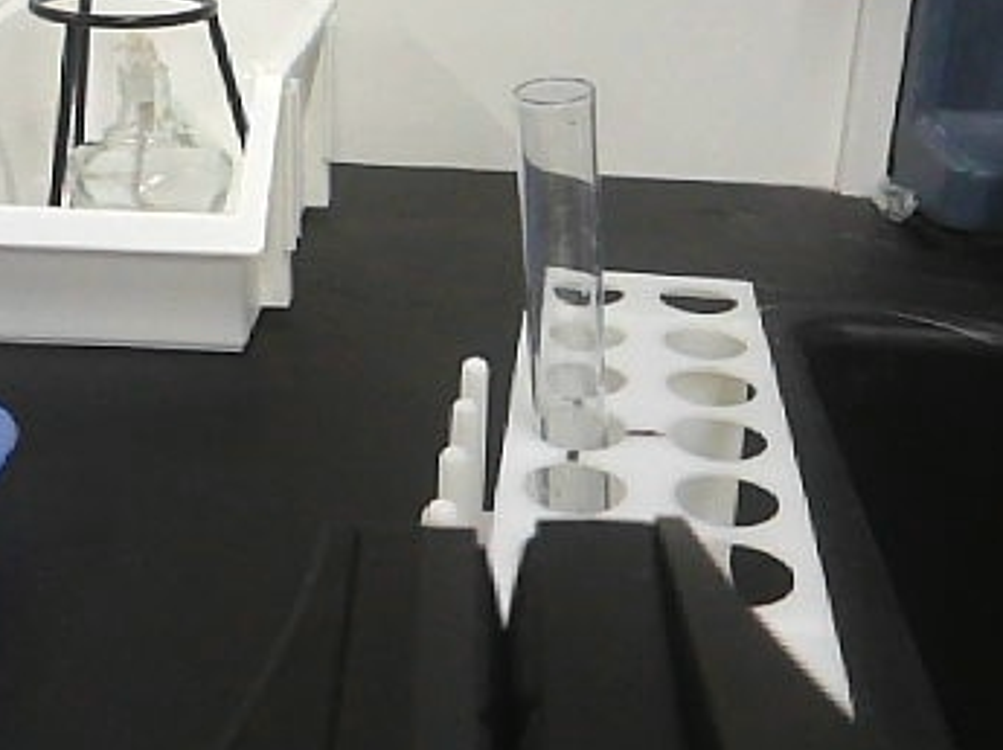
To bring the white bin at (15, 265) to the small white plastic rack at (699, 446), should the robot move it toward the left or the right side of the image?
right
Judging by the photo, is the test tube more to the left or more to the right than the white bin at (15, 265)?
right
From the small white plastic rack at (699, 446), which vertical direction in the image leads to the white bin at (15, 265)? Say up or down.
up
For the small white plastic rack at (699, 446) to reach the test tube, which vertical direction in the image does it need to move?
up
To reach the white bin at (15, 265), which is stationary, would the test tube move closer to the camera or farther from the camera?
farther
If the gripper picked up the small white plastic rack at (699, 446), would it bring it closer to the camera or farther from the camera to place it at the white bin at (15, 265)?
farther
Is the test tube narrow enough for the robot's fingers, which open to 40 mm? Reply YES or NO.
YES
